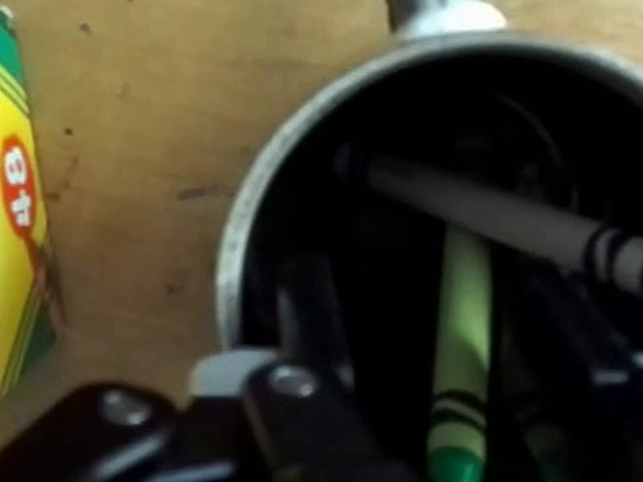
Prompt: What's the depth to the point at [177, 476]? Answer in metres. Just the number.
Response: 0.117

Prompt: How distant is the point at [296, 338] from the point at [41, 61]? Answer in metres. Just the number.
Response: 0.127

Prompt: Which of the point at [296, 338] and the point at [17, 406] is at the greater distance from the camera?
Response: point at [17, 406]

